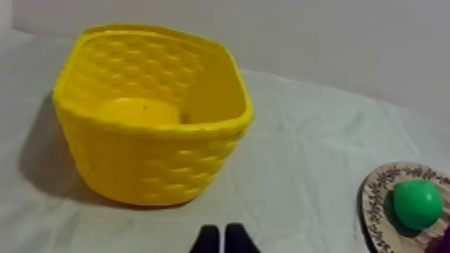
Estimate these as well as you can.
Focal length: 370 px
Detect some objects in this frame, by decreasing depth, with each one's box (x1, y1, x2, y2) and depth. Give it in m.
- yellow basket: [54, 24, 253, 206], 0.495 m
- green toy fruit: [394, 180, 442, 230], 0.404 m

